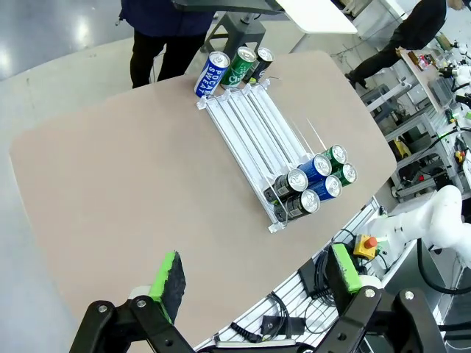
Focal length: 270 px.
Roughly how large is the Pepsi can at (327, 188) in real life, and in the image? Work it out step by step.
True size: about 6.1 cm
Edges: (317, 194), (340, 182)
Size in the image = sqrt((340 - 317)^2 + (194 - 182)^2) = 26 px
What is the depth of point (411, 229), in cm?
79.1
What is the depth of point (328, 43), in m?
2.81
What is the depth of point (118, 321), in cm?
9.0
